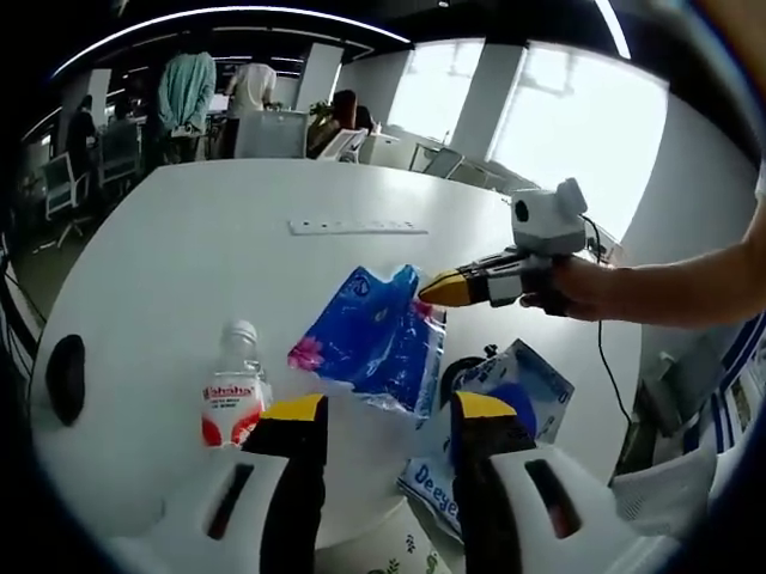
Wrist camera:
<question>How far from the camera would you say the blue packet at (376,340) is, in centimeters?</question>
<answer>Roughly 19.4cm.</answer>
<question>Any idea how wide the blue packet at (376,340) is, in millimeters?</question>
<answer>I'd put it at 102mm.</answer>
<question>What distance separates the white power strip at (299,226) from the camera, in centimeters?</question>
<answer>Looks like 41.5cm.</answer>
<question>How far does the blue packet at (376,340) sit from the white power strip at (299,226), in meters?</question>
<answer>About 0.303m, straight-line.</answer>
